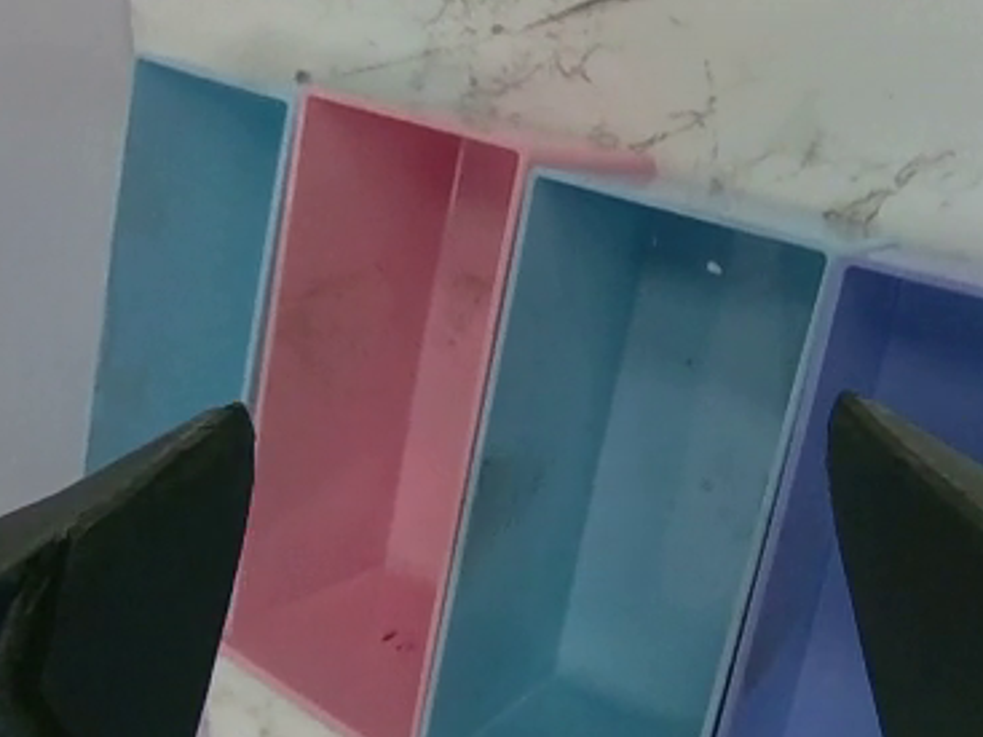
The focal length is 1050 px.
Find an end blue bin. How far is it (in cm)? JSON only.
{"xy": [207, 138], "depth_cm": 34.1}
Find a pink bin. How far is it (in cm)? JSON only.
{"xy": [405, 199], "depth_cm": 32.3}
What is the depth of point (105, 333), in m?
0.333
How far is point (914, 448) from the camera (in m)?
0.121
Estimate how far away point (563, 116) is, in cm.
32.0
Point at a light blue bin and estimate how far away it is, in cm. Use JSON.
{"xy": [654, 339], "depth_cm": 30.6}
